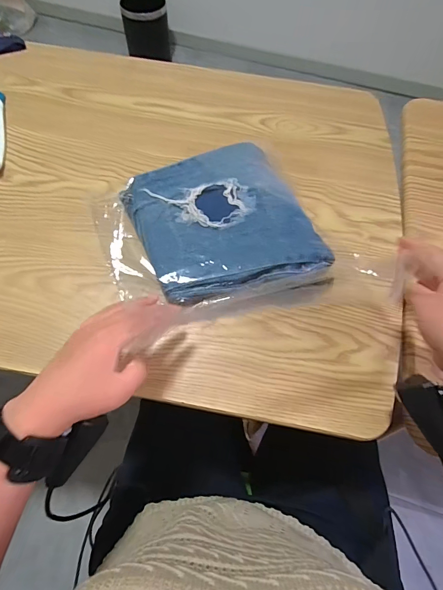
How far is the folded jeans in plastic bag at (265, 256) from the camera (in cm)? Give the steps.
Endpoints: (127, 348), (399, 295)
Physical span ≈ 34.8 cm
Span in pixels = √((399 - 127)² + (348 - 295)²) = 277 px
Focal length ≈ 340 px
Depth = focal length × physical span / span in pixels = 340 × 34.8 / 277 = 42.7 cm
